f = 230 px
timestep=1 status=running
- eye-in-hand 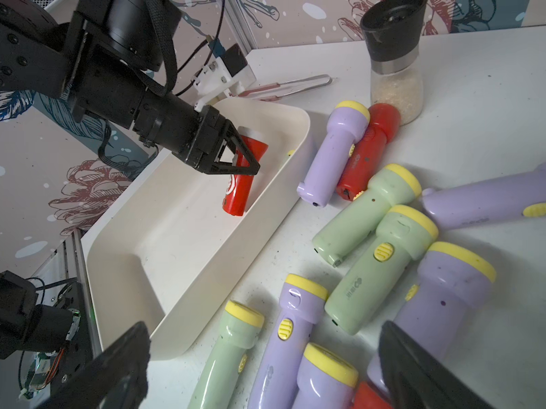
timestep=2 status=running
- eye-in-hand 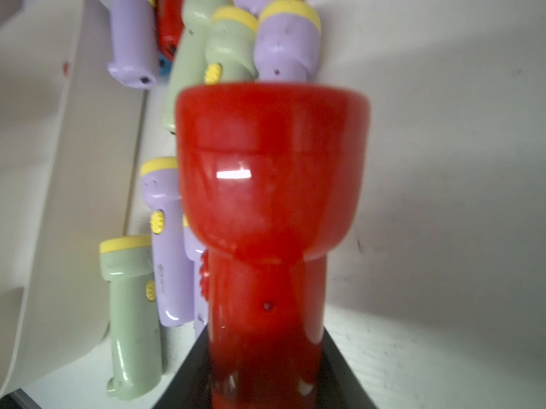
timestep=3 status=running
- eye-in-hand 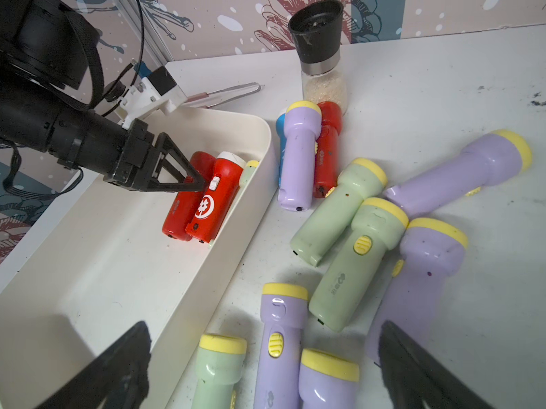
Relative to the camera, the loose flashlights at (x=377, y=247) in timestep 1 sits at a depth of 21.8 cm.
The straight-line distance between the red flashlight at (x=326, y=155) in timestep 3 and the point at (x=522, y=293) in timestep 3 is 20.6 cm.
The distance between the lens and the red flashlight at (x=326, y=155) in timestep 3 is 28.3 cm.
